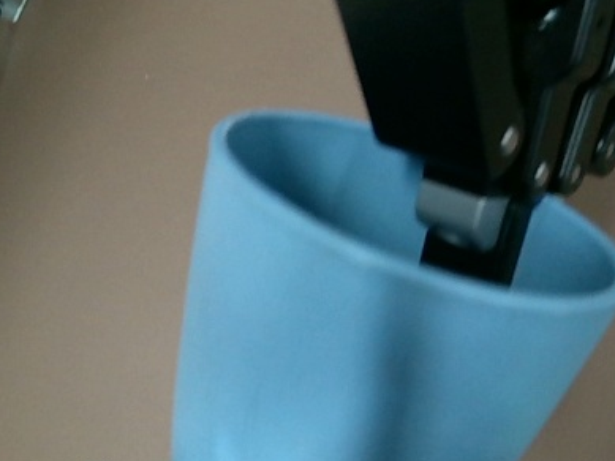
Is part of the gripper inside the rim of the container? Yes, it is.
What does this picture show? A black mechanical gripper reaches over the rim of a light blue cup-like container against a plain brownish background.
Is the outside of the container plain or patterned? Plain, with no pattern
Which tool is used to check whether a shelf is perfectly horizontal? A spirit level
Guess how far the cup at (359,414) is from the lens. 12.7 cm
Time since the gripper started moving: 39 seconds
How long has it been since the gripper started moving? It has been 39 seconds.
